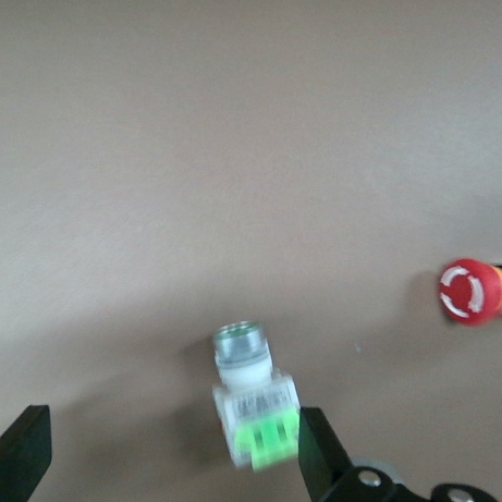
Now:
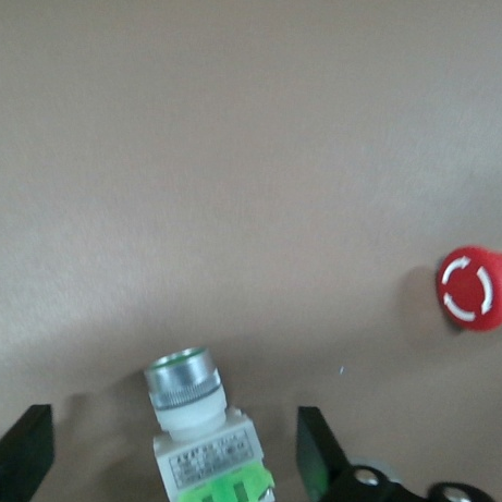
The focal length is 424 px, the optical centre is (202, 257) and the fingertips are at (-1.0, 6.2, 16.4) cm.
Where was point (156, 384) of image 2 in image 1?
[220, 351]
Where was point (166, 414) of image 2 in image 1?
[227, 372]
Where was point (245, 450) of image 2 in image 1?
[287, 402]
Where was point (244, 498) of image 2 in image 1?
[284, 436]
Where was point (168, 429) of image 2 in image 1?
[227, 383]
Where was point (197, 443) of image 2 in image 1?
[252, 394]
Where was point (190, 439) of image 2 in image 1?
[246, 391]
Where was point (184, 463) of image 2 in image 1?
[242, 408]
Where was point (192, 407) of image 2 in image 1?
[248, 369]
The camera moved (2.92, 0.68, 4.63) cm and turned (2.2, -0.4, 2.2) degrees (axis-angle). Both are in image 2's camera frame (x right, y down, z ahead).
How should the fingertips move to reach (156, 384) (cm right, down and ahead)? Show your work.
In image 1: (220, 351)
Lens distortion: small
With the camera's turn undone = (220, 351) rotated by (-2.2, 0.4, -2.2) degrees = (227, 367)
Disparity in x = 227 − 156 = 71 px
Pixels from centre = 227 − 202 = 25 px
Depth = (focal length × move right − pixels from centre × move ahead) / disparity = (424 × 2.92 − 25 × 4.63) / 71 = (1238.08 − 115.75) / 71 = 1122.33 / 71 = 15.8 cm
Right of the camera = (x − centre x) × depth / focal length = (156 − 202) × 15.8 / 424 = -1.7 cm
Down from the camera = (y − centre y) × depth / focal length = (384 − 257) × 15.8 / 424 = 4.7 cm
Offset = (right, down, depth) − fingertips = (-1.7, 4.7, 15.8) − (-1.0, 6.2, 16.4) = (-0.7, -1.5, -0.6) cm
Between the fingers? maybe
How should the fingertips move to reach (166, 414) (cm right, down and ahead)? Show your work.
In image 1: (227, 372)
Lens distortion: small
With the camera's turn undone = (227, 372) rotated by (-2.2, 0.4, -2.2) degrees = (235, 389)
Disparity in x = 235 − 166 = 69 px
Pixels from centre = 235 − 202 = 33 px
Depth = (focal length × move right − pixels from centre × move ahead) / disparity = (424 × 2.92 − 33 × 4.63) / 69 = (1238.08 − 152.79) / 69 = 1085.29 / 69 = 15.7 cm
Right of the camera = (x − centre x) × depth / focal length = (166 − 202) × 15.7 / 424 = -1.3 cm
Down from the camera = (y − centre y) × depth / focal length = (414 − 257) × 15.7 / 424 = 5.8 cm
Offset = (right, down, depth) − fingertips = (-1.3, 5.8, 15.7) − (-1.0, 6.2, 16.4) = (-0.3, -0.4, -0.7) cm
Between the fingers? yes
